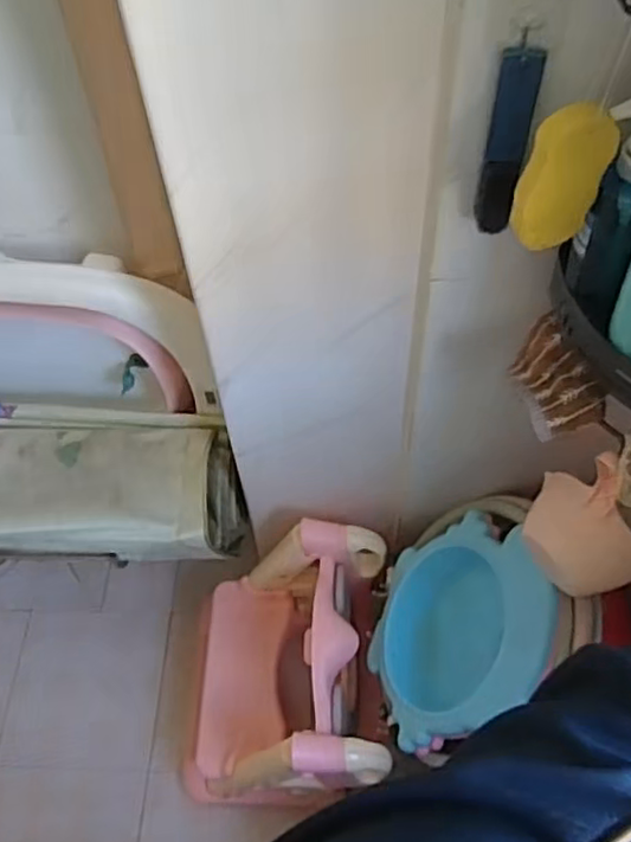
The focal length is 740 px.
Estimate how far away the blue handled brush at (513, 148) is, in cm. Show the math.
Opposite edges: (526, 39), (487, 234)
Real size across the view ≈ 16.3 cm
Size in pixels = sqrt((526 - 487)^2 + (234 - 39)^2) = 199 px
Depth = focal length * real size / size in pixels = 740 * 16.3 / 199 = 60.6 cm
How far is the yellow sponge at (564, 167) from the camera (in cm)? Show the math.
Opposite edges: (595, 102), (525, 248)
Real size across the view ≈ 12.1 cm
Size in pixels = sqrt((595 - 525)^2 + (248 - 102)^2) = 162 px
Depth = focal length * real size / size in pixels = 740 * 12.1 / 162 = 55.3 cm
